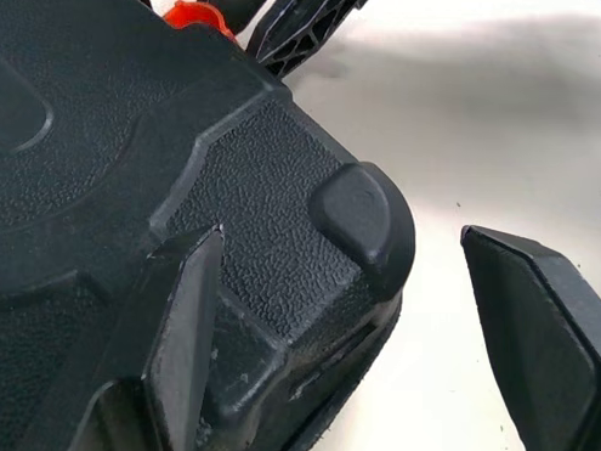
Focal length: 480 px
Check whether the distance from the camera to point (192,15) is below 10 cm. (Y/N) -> N
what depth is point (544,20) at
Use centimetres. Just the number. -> 26.2
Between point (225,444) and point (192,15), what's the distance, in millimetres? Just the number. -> 151
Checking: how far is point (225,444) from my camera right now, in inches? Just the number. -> 3.5
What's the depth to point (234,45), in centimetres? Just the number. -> 15.1
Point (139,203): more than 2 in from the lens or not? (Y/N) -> Y
